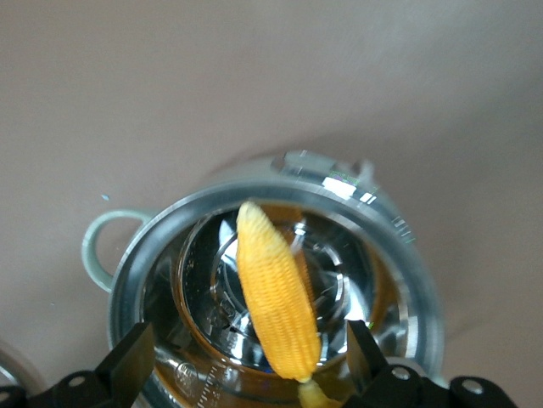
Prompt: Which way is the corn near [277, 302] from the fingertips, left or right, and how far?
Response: 1.4 cm right

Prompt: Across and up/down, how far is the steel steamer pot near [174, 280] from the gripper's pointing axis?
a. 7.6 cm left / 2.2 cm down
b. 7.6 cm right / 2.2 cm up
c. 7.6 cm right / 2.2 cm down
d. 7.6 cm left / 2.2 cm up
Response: a. 7.6 cm left / 2.2 cm down

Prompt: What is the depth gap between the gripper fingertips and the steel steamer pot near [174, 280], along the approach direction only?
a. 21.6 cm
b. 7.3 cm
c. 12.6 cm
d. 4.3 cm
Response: c. 12.6 cm

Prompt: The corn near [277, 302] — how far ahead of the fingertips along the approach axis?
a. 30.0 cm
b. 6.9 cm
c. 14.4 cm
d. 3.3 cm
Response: b. 6.9 cm

